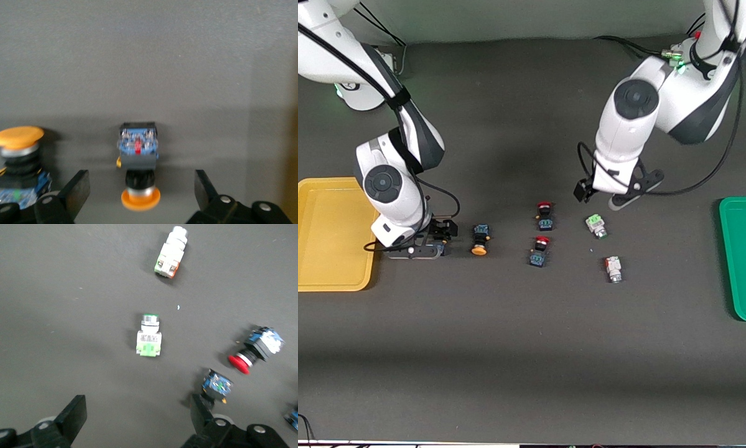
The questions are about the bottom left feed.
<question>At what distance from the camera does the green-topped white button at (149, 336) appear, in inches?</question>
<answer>I'd estimate 10.6 in.</answer>
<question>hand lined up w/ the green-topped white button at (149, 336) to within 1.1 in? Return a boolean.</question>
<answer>False</answer>
